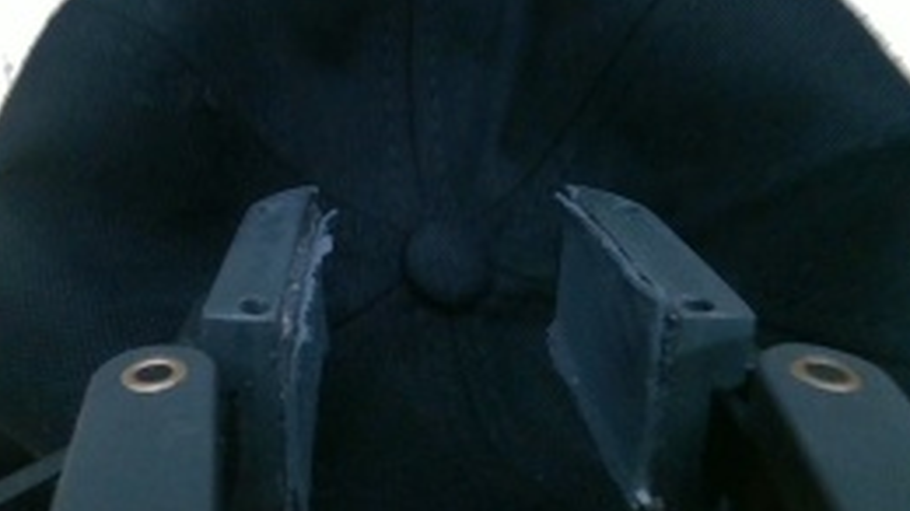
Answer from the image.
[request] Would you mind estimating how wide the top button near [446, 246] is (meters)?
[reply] about 0.015 meters
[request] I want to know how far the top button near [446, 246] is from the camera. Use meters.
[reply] about 0.141 meters
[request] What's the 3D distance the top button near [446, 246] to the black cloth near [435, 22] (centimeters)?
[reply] about 4.1 centimeters
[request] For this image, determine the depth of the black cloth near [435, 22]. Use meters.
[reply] about 0.131 meters
